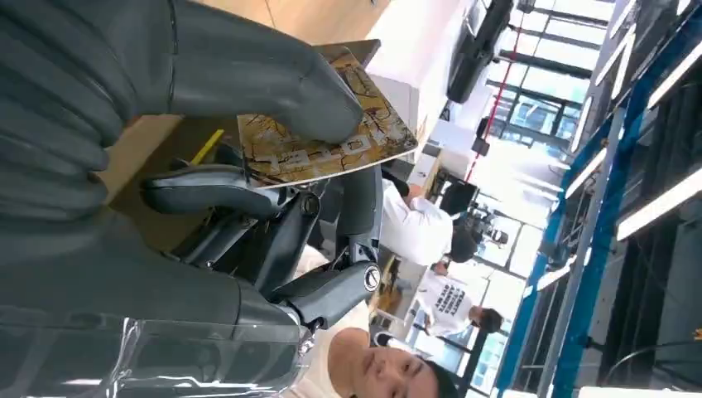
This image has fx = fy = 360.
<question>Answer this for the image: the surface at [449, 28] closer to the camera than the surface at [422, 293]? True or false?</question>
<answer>True</answer>
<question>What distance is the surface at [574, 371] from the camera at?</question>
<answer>The camera is separated from the surface at [574, 371] by 11.6 ft.</answer>
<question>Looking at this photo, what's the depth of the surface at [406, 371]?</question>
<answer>The depth at the surface at [406, 371] is 2.4 ft.</answer>
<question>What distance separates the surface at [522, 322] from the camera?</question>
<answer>The surface at [522, 322] sits 15.7 ft from the camera.</answer>
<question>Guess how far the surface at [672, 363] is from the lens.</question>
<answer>The camera sees the surface at [672, 363] at a depth of 8.2 ft.</answer>
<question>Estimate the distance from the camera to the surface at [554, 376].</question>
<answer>The z-distance from the camera to the surface at [554, 376] is 11.7 ft.</answer>
